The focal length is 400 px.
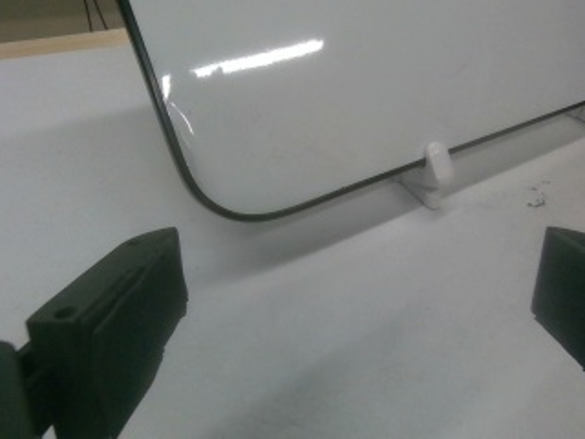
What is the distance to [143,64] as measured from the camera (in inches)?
5.95

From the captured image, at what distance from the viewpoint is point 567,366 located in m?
0.152

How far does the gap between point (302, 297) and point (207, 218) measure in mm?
67

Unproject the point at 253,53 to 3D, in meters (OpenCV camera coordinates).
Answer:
(-0.016, -0.068, 0.165)

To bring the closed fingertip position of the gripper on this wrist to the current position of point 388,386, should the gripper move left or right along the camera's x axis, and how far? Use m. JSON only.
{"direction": "right", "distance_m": 0.019}

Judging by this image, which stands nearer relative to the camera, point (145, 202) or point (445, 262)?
point (445, 262)

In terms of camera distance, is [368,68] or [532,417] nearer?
[532,417]

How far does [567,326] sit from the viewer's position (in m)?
0.079

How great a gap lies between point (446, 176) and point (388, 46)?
7.0 centimetres

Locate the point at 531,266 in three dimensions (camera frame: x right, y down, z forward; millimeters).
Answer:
(117, 23, 186)

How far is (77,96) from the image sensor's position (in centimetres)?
28.3

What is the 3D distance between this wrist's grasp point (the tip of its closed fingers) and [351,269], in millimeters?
75

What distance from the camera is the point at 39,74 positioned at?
30.1 cm

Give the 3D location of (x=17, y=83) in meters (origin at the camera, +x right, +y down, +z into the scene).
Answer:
(-0.194, -0.097, 0.292)

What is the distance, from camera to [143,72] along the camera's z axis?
0.152 m

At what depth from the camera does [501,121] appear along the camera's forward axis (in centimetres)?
21.7

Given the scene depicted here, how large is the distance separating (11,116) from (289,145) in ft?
0.670

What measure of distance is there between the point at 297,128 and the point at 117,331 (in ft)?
0.407

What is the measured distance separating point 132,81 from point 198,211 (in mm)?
148

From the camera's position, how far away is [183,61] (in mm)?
155

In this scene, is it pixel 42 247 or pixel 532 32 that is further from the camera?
pixel 532 32

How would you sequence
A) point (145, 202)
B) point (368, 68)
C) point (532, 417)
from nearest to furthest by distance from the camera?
point (532, 417), point (368, 68), point (145, 202)

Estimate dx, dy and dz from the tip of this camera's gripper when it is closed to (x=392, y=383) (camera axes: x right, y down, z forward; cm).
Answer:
(2.1, 5.5, 3.6)

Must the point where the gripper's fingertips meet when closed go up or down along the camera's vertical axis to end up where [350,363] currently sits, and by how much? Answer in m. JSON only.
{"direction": "down", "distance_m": 0.049}

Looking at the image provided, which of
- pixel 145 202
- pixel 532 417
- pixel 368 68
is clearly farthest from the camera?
pixel 145 202

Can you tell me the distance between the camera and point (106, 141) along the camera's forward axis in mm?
249
